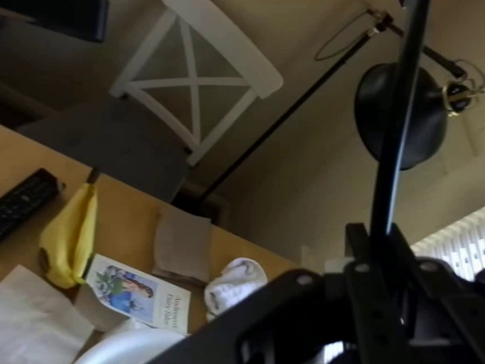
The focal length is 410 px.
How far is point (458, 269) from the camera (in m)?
0.904
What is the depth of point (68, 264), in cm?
68.6
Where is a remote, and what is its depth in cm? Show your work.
Pixel: (0, 218)
Endpoints: (7, 193), (27, 219)
Size in the image = √((27 - 7)² + (219 - 193)²) = 33 px
Real size ≈ 5.6 cm
Depth = focal length × real size / size in the image = 410 × 5.6 / 33 = 69.6 cm
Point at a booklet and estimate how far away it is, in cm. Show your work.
Pixel: (135, 293)
Endpoints: (87, 274), (187, 315)
Size in the image = √((187 - 87)² + (315 - 274)²) = 108 px
Real size ≈ 20.0 cm
Depth = focal length × real size / size in the image = 410 × 20.0 / 108 = 75.9 cm
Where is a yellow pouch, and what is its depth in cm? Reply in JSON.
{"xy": [67, 233], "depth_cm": 70.8}
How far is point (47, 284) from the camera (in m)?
0.686
